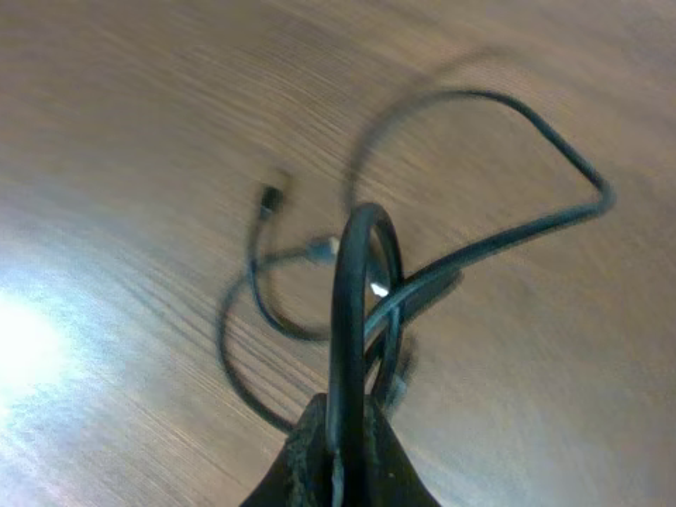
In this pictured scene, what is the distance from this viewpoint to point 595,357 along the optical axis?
0.32 metres

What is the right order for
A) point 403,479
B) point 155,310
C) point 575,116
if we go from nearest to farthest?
point 403,479 < point 575,116 < point 155,310

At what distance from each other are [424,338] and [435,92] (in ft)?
0.64

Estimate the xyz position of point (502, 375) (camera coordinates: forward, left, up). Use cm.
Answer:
(32.7, -11.8, -8.8)

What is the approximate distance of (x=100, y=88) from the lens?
0.43 m

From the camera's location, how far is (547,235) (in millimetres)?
334

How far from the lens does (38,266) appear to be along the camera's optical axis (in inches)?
16.34

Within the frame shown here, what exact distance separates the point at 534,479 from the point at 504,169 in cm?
22.4

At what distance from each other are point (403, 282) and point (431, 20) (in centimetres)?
21.8

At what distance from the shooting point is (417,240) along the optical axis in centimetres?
35.1

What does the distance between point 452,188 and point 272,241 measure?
149 millimetres

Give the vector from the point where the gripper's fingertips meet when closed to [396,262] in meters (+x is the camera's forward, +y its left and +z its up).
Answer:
(0.255, -0.043, 0.028)

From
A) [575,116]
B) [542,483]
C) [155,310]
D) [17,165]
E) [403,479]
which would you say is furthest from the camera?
[17,165]

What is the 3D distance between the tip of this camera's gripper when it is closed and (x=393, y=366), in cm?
25.2

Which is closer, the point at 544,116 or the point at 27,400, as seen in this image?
the point at 544,116

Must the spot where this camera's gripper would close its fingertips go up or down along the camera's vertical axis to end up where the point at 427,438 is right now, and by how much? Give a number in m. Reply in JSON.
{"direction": "down", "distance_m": 0.100}

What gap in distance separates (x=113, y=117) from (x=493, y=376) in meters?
0.40

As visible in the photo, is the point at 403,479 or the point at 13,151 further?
the point at 13,151

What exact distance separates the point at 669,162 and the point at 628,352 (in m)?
0.14

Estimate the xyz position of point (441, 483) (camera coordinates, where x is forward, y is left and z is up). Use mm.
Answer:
(325, -74, -165)

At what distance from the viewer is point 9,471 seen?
0.39 m

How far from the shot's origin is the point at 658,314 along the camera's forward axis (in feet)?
1.02

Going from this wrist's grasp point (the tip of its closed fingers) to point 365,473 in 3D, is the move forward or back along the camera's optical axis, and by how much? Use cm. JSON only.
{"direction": "back", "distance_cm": 3.2}

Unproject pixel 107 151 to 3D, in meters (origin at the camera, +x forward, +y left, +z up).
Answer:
(0.418, 0.209, 0.093)

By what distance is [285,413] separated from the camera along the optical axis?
13.92 inches

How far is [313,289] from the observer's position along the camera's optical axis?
36.2 cm
